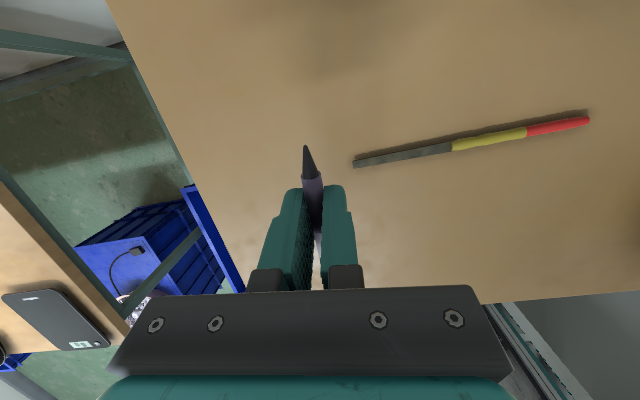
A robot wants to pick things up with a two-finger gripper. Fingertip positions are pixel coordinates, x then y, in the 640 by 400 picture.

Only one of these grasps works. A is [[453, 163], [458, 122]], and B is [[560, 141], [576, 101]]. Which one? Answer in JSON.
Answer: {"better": "A", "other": "off_balance"}

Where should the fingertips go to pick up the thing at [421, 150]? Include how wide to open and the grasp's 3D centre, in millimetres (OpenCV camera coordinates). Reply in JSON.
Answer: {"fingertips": [[459, 160], [461, 124]], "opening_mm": 31, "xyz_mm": [120, -49, 195]}

